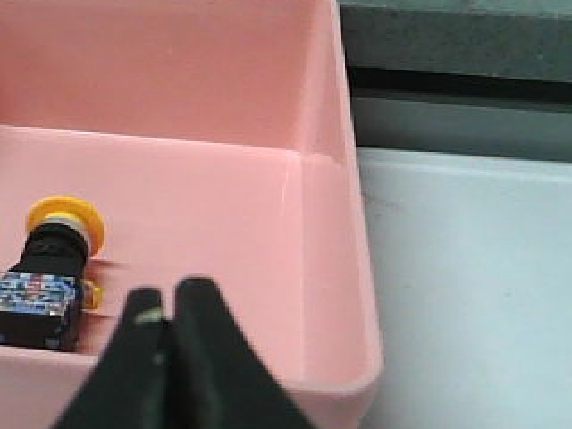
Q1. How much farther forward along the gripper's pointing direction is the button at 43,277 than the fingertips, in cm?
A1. 21.1 cm

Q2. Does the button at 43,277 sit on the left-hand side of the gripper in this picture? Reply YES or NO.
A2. YES

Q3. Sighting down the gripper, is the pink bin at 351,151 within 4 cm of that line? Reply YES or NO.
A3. NO

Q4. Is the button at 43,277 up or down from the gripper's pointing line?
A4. down

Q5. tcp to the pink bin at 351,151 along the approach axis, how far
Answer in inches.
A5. 8.0 in

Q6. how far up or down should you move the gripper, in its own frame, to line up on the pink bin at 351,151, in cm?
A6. 5.8 cm down

